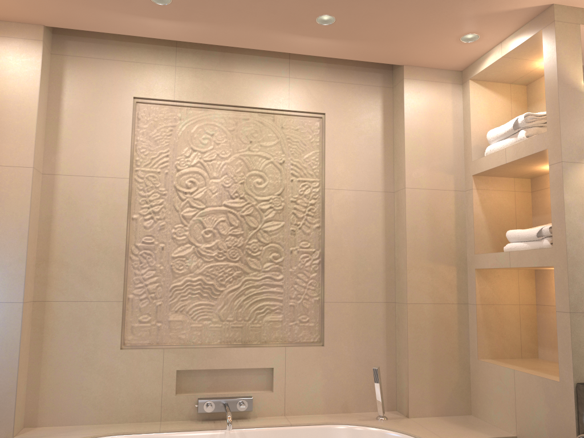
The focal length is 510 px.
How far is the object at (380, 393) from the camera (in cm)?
265.0
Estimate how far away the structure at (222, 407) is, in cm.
250.7
